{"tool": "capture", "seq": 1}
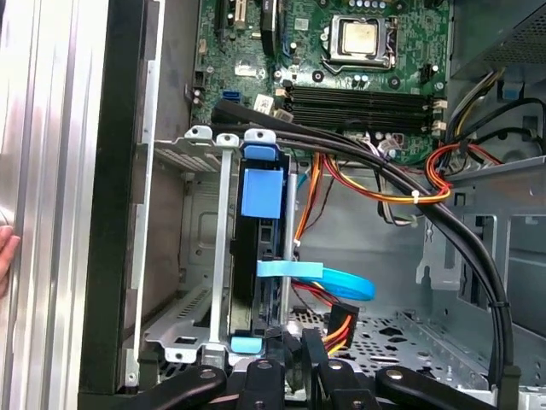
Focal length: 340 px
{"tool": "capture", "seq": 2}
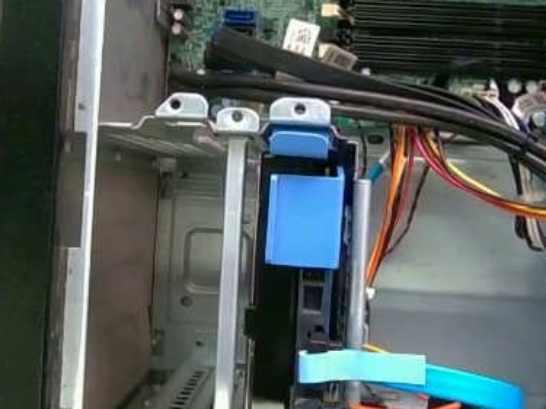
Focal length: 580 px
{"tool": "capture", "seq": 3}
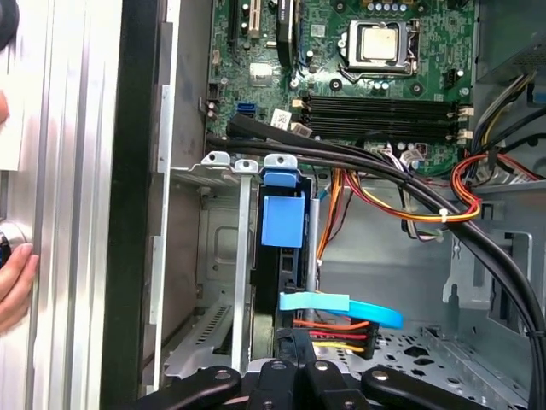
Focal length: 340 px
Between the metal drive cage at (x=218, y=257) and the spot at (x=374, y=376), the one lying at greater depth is the metal drive cage at (x=218, y=257).
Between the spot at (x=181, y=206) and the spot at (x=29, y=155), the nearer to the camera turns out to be the spot at (x=181, y=206).
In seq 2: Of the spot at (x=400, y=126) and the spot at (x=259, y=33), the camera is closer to the spot at (x=400, y=126).
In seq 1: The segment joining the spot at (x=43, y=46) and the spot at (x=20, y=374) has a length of 13.3 inches.
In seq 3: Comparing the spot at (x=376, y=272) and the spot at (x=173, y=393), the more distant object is the spot at (x=376, y=272).
